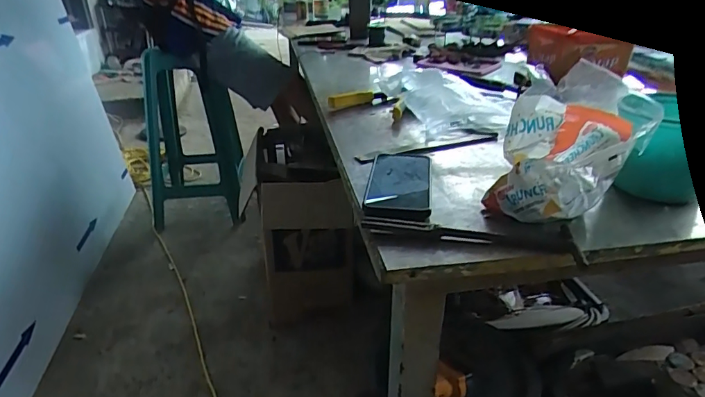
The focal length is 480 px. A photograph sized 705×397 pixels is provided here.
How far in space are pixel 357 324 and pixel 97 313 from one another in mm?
831

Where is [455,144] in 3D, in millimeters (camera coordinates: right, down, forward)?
(167, -87, 770)

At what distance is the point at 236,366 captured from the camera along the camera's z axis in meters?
1.393

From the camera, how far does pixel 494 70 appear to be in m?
1.258

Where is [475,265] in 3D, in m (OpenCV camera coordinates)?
(0.124, 0.068, 0.480)

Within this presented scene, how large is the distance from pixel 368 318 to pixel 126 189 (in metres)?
1.303

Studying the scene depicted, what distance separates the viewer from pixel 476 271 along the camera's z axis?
48.4cm

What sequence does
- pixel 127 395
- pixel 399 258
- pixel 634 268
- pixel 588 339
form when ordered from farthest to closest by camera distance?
pixel 634 268 > pixel 127 395 > pixel 588 339 > pixel 399 258

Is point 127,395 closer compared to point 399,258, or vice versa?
point 399,258

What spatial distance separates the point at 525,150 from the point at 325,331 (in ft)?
3.237

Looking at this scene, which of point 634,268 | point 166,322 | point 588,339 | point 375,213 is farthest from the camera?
point 634,268

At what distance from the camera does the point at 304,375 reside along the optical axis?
1.367m

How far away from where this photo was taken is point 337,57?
1.601 m

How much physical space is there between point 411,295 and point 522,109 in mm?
247

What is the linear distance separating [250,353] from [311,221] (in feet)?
1.561

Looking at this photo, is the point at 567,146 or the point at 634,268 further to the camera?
the point at 634,268

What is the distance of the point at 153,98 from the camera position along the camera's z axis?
80.33 inches

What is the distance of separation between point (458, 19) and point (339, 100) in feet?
2.874

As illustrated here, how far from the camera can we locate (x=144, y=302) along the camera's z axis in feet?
5.139

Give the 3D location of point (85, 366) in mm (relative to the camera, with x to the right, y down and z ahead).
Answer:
(-749, 469, 1332)

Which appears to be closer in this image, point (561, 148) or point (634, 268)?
point (561, 148)

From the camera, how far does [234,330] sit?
1.449 m

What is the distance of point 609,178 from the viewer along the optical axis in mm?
511
